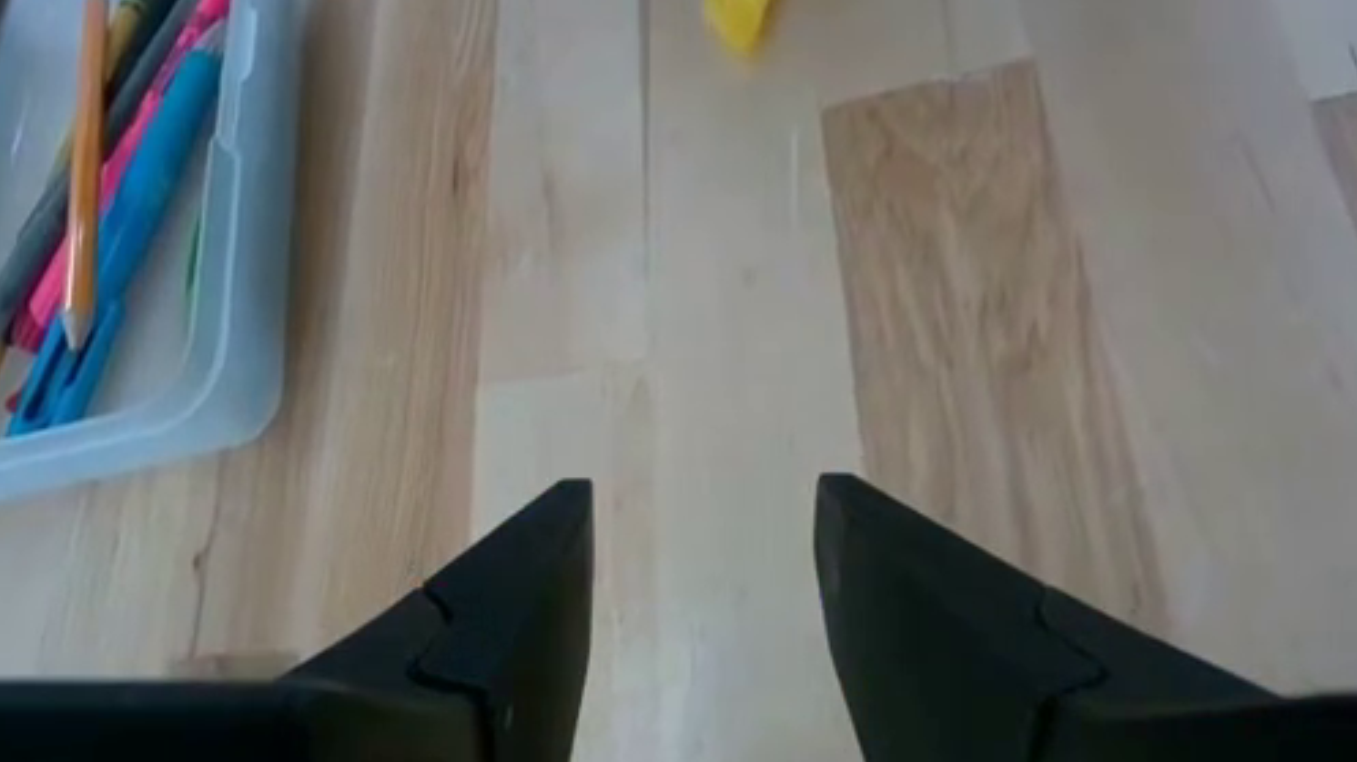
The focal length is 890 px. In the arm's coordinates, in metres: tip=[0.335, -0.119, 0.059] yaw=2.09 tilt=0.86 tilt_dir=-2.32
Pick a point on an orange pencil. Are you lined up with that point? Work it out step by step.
Orange pencil: pixel (91, 72)
Where the gripper would land if it went straight down: (801, 617)
Offset right in the picture ≈ -0.215 m
Offset up in the picture ≈ 0.186 m
Picture right, in the arm's axes = (cos(yaw), sin(yaw)) = (cos(2.09), sin(2.09)) = (-0.496, 0.868)
Picture up, in the arm's axes = (-sin(yaw), cos(yaw)) = (-0.868, -0.496)
Move = offset right · picture right + offset up · picture up = -0.215 · (-0.496, 0.868) + 0.186 · (-0.868, -0.496) = (-0.055, -0.279) m
Goal = tip + move = (0.335, -0.119) + (-0.055, -0.279) = (0.280, -0.398) m
Distance to move = √((-0.055)² + (-0.279)²) = 0.284 m
Lined up (within 0.02 m)? 0.284 ≥ 0.02, so no
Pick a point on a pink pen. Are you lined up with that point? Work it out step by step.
Pink pen: pixel (36, 312)
Where the gripper would land if it went straight down: (801, 617)
Offset right in the picture ≈ -0.212 m
Offset up in the picture ≈ 0.097 m
Picture right, in the arm's axes = (cos(yaw), sin(yaw)) = (cos(2.09), sin(2.09)) = (-0.496, 0.868)
Picture up, in the arm's axes = (-sin(yaw), cos(yaw)) = (-0.868, -0.496)
Move = offset right · picture right + offset up · picture up = -0.212 · (-0.496, 0.868) + 0.097 · (-0.868, -0.496) = (0.021, -0.232) m
Goal = tip + move = (0.335, -0.119) + (0.021, -0.232) = (0.356, -0.351) m
Distance to move = √(0.021² + (-0.232)²) = 0.233 m
Lined up (within 0.02 m)? 0.233 ≥ 0.02, so no
